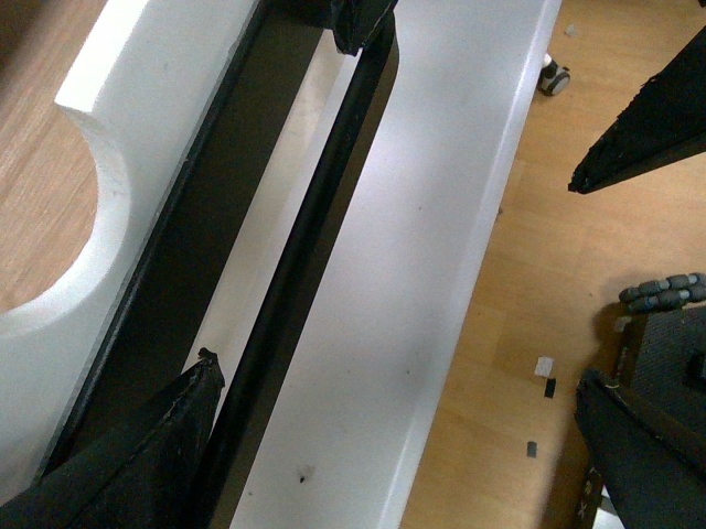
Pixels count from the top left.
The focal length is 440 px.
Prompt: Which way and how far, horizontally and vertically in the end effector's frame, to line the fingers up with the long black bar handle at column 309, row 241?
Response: 0.019 m left, 0.025 m up

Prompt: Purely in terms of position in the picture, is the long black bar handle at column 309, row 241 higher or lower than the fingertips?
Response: higher

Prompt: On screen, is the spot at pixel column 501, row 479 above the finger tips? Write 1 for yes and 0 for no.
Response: 0

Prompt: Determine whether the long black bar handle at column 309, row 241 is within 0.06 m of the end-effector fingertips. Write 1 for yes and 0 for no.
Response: 1

